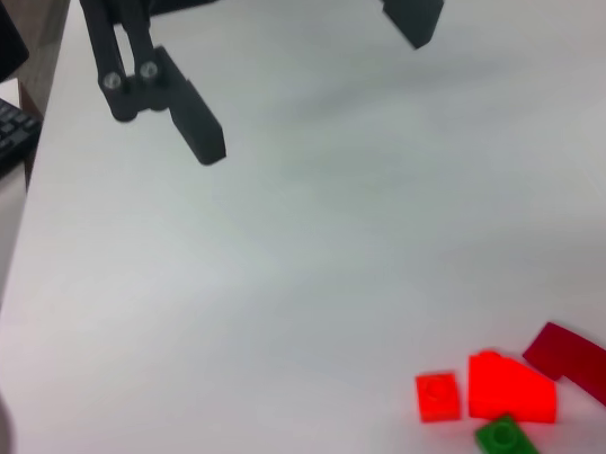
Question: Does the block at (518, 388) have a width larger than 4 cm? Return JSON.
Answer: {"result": false}

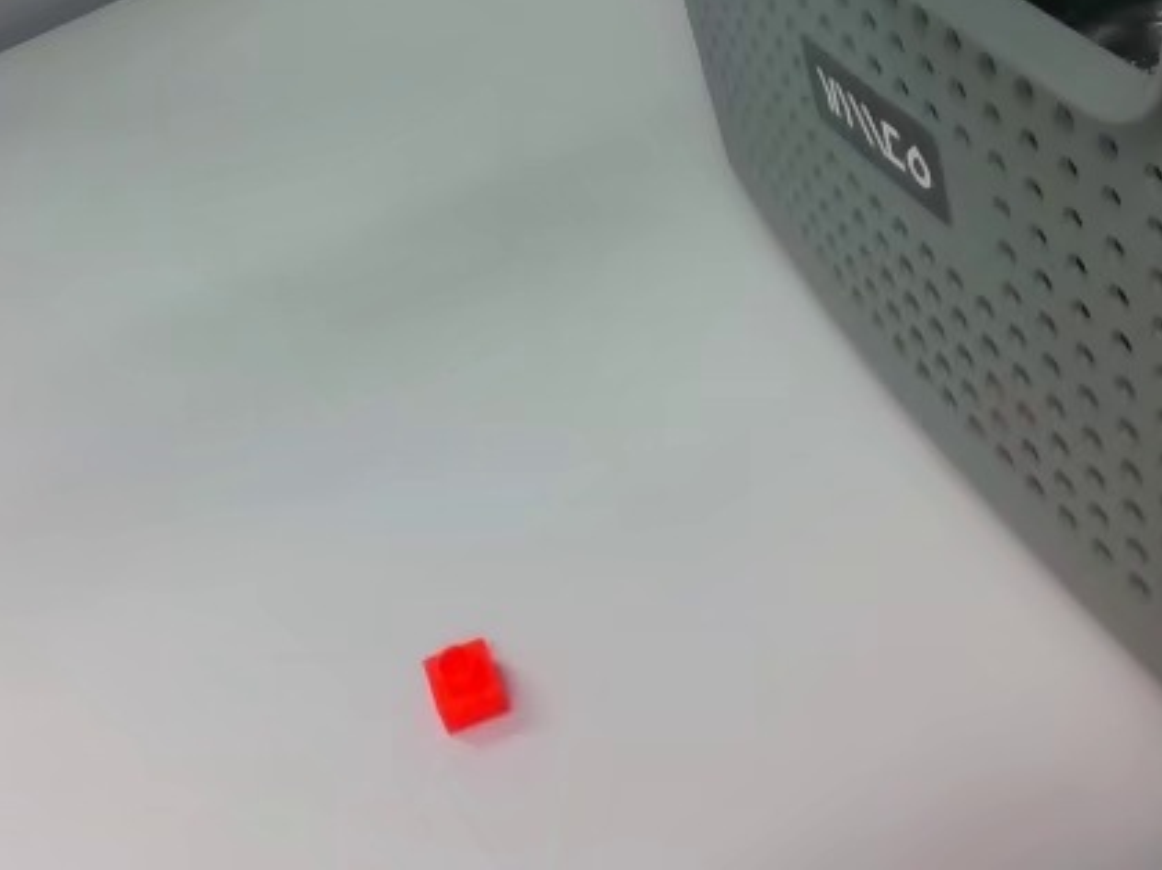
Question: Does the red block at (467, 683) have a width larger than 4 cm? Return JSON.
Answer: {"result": false}

